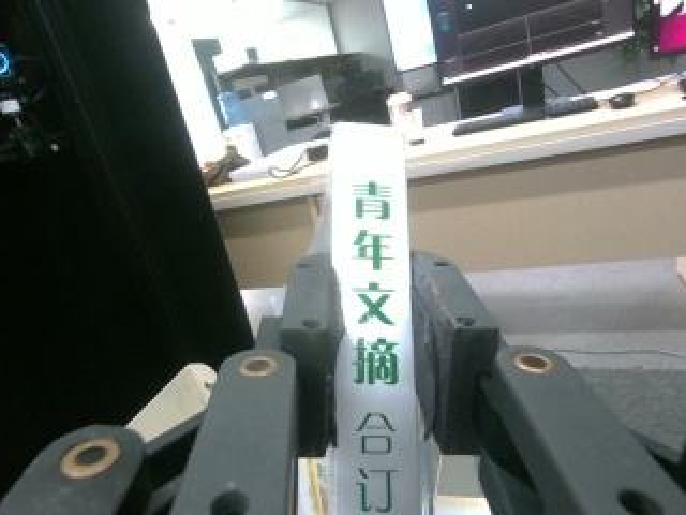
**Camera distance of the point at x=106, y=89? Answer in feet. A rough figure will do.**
Around 4 feet

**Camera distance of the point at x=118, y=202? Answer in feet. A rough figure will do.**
Around 4 feet

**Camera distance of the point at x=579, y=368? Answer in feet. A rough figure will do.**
Around 5 feet

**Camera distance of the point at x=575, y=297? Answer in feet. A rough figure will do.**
Around 6 feet

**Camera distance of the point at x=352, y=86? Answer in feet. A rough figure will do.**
Around 17 feet

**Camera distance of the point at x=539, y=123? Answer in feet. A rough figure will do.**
Around 5 feet

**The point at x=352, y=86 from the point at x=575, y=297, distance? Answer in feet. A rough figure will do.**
Around 13 feet

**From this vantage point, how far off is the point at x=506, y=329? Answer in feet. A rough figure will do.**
Around 6 feet

